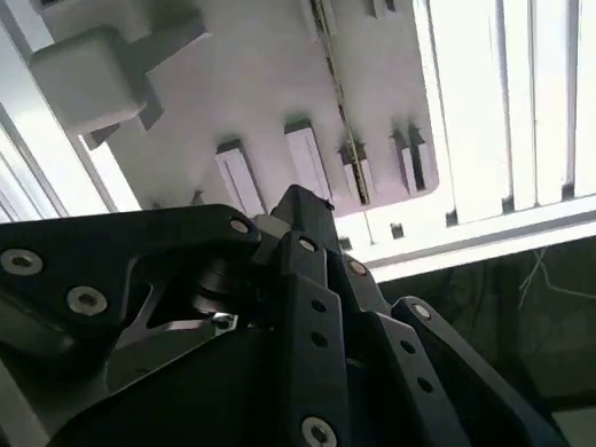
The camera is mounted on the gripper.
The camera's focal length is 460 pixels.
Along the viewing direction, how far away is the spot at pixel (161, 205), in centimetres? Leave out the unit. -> 32.5
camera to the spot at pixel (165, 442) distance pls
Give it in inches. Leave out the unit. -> 2.4
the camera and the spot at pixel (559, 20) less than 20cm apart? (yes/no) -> No
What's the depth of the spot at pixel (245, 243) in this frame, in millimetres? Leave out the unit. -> 112
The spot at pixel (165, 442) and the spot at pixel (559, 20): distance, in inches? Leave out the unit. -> 12.1
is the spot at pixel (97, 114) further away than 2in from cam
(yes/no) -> Yes
